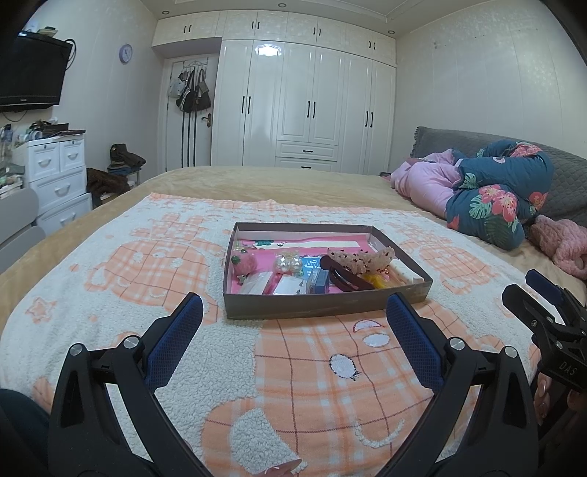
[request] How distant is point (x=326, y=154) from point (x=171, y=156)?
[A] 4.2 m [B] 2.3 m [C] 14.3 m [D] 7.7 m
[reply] B
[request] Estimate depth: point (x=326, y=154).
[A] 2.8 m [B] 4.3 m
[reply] A
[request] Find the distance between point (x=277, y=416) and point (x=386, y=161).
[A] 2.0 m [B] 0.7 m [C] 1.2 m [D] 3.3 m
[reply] D
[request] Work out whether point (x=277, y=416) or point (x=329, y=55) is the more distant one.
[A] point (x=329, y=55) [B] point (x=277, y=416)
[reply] A
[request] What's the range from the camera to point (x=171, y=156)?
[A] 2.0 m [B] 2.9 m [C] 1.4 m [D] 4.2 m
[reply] B
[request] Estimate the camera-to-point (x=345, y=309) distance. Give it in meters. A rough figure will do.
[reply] 0.3 m
